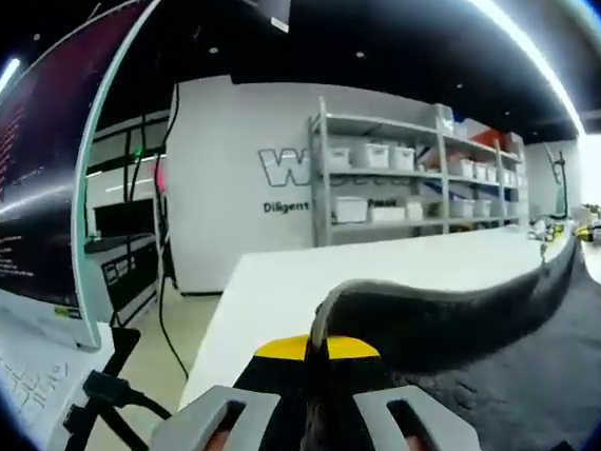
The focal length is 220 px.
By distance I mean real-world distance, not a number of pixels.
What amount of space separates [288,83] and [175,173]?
175.6 cm

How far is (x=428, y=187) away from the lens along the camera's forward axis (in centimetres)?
290.3

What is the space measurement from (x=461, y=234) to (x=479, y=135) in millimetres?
3830

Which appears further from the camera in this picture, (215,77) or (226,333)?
(215,77)

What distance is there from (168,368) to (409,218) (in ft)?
9.217

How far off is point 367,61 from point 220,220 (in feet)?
8.362

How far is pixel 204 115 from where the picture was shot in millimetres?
2224

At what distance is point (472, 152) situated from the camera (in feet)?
8.789

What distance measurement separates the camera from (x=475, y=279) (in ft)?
1.322

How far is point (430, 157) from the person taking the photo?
111.17 inches

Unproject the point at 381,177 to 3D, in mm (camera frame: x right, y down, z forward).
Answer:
(1044, -635, 2747)

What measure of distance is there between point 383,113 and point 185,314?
346.5cm

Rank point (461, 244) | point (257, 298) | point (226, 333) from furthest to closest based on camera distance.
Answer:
1. point (461, 244)
2. point (257, 298)
3. point (226, 333)

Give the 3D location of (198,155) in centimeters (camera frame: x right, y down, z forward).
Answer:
(-115.1, -79.5, 225.9)

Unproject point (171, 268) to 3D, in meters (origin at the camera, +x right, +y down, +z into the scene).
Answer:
(-1.466, 0.463, 2.199)

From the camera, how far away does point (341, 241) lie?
106.16 inches

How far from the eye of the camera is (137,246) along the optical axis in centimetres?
174.5

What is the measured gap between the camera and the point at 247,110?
2.378 meters

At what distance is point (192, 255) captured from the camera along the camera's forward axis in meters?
2.317

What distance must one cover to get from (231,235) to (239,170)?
0.742 m

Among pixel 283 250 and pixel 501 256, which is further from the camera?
pixel 283 250

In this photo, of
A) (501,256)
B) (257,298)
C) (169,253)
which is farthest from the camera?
(169,253)

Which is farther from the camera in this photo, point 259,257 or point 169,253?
point 169,253
